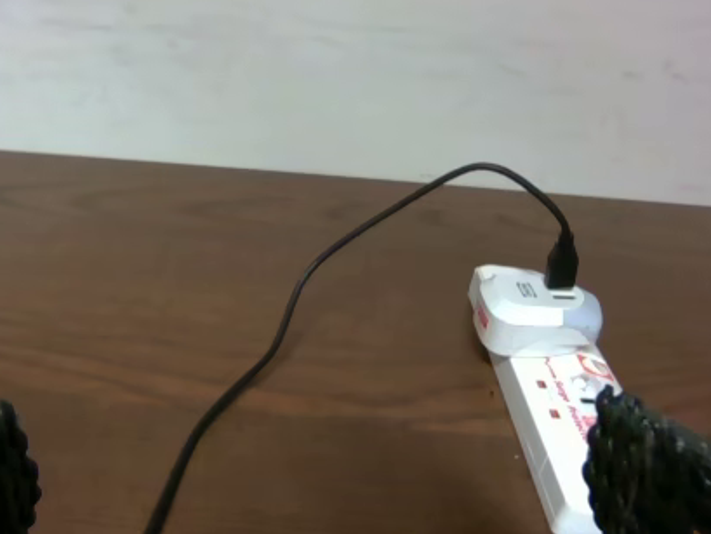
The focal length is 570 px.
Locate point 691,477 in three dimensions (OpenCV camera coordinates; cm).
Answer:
(4.2, 2.7, 7.6)

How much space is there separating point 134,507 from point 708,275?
0.48 metres

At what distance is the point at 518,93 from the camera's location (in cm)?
57.9

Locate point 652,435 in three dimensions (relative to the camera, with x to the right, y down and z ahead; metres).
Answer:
(0.041, 0.024, 0.084)

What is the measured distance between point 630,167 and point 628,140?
31mm

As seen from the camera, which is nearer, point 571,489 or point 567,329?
point 571,489

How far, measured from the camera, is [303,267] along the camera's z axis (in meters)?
0.46

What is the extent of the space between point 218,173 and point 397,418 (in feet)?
1.21

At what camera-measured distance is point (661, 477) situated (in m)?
0.08

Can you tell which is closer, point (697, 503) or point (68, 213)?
point (697, 503)

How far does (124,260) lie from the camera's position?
43.7cm

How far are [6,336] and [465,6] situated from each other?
0.48m

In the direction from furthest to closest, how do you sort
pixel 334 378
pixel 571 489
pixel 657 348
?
pixel 657 348
pixel 334 378
pixel 571 489

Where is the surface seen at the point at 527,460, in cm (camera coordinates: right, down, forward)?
(9.1, 10.3, 31.3)

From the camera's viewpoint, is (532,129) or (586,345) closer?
(586,345)

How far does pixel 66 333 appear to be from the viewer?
35.6 centimetres

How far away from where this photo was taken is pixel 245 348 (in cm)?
36.4

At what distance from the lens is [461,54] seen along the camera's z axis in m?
0.56

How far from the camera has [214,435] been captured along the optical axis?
30.3 cm

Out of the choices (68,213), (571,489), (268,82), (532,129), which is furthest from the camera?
(532,129)

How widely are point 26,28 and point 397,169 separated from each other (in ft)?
1.32

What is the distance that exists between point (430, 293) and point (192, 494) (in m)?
0.24

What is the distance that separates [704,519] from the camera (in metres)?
0.07
